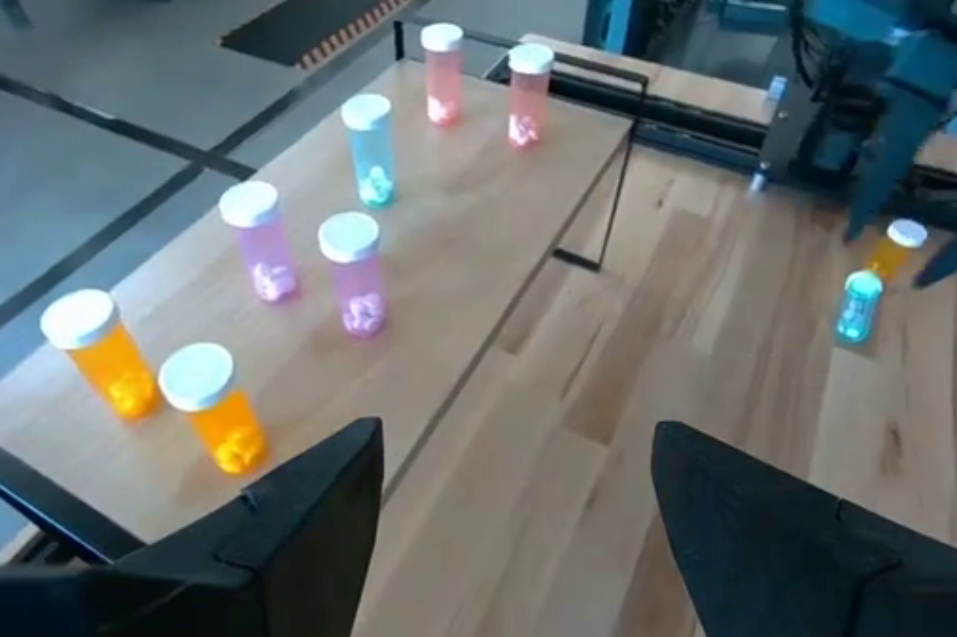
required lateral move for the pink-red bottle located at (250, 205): left
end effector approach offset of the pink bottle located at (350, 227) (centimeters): 18
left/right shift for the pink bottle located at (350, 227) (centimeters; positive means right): -7
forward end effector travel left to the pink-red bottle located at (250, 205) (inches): 8
